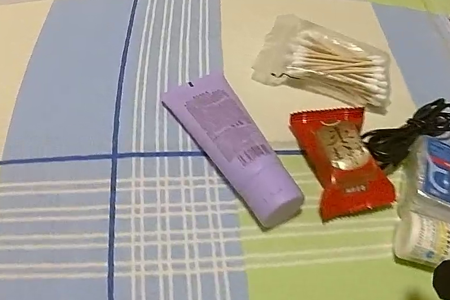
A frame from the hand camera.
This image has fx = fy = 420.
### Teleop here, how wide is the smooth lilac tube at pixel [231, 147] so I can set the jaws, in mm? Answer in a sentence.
A gripper closing on the smooth lilac tube at pixel [231, 147] needs an opening of about 34 mm.

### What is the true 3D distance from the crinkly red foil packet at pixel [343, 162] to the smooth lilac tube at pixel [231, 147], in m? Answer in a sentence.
From the crinkly red foil packet at pixel [343, 162] to the smooth lilac tube at pixel [231, 147] it is 0.066 m.

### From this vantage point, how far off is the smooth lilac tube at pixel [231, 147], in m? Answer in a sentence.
Relative to the camera, the smooth lilac tube at pixel [231, 147] sits at a depth of 0.237 m.

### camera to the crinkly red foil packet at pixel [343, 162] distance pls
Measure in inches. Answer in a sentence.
The crinkly red foil packet at pixel [343, 162] is at a depth of 9.4 in.

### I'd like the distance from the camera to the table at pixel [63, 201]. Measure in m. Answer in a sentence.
The table at pixel [63, 201] lies at roughly 0.236 m from the camera.

